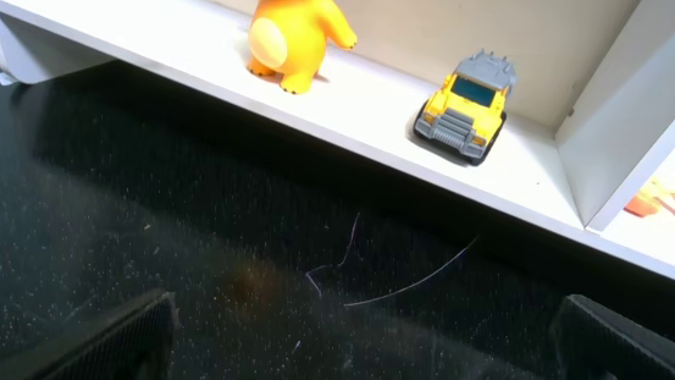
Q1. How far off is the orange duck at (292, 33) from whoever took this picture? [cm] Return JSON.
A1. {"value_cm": 30.9}

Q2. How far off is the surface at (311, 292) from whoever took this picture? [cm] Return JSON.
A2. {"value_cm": 29.2}

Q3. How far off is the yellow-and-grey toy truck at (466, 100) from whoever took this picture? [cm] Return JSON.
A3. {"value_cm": 29.7}

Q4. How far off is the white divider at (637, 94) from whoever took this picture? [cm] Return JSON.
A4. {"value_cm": 28.9}

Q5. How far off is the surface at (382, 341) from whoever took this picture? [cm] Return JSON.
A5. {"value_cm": 27.3}

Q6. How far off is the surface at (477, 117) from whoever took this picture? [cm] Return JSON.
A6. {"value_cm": 29.0}

